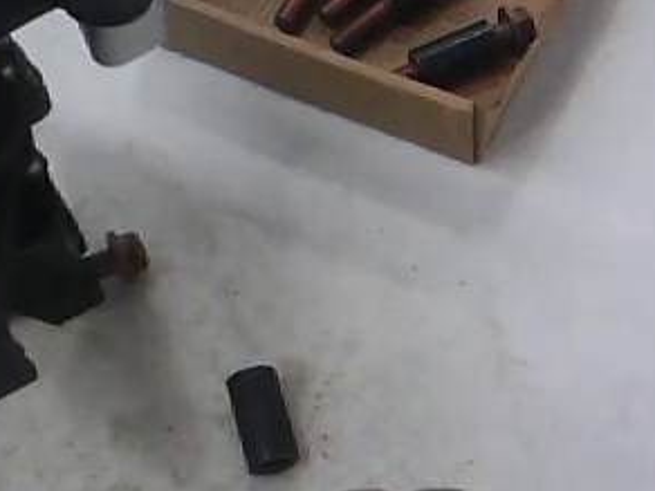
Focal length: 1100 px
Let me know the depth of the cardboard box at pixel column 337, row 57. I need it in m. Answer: 0.408 m
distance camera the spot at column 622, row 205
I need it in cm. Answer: 40.8 cm
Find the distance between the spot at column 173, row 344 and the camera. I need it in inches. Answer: 15.8 in
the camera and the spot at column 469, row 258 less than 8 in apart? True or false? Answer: false
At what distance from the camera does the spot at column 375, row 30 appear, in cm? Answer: 45.1 cm
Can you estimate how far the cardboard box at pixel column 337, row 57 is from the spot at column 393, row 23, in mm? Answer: 57 mm
